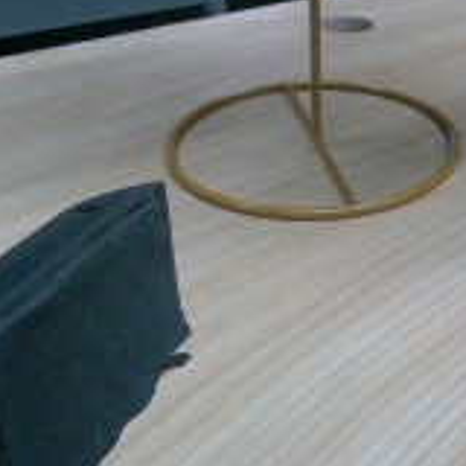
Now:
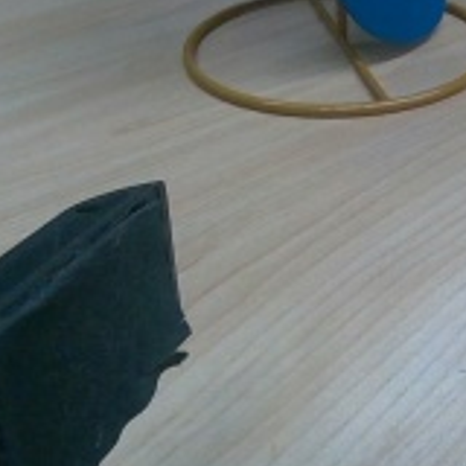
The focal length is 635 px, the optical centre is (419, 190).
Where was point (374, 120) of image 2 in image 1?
[342, 224]
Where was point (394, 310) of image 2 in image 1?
[354, 422]
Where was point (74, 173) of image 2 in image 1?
hidden
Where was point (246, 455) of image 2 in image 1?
out of view
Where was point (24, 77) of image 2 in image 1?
[11, 171]
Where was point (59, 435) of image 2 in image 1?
on the gripper
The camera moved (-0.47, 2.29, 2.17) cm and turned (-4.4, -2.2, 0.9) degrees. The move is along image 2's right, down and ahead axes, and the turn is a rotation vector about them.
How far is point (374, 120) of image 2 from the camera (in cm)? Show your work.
In image 1: (342, 224)
Lens distortion: small
Without the rotation = (342, 224) rotated by (4.4, 2.2, -0.9) degrees = (367, 176)
Disparity in y = 176 - 120 = 56 px
Pixels from centre = 176 - 190 = -14 px
Depth = (focal length × move down - pixels from centre × move ahead) / disparity = (635 × 2.29 - (-14) × 2.17) / 56 = (1454.15 - (-30.38)) / 56 = 1484.53 / 56 = 26.5 cm
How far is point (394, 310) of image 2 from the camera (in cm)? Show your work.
In image 1: (354, 422)
Lens distortion: small
Without the rotation = (354, 422) rotated by (4.4, 2.2, -0.9) degrees = (383, 368)
Disparity in y = 368 - 310 = 58 px
Pixels from centre = 368 - 190 = 178 px
Depth = (focal length × move down - pixels from centre × move ahead) / disparity = (635 × 2.29 - 178 × 2.17) / 58 = (1454.15 - 386.26) / 58 = 1067.89 / 58 = 18.4 cm
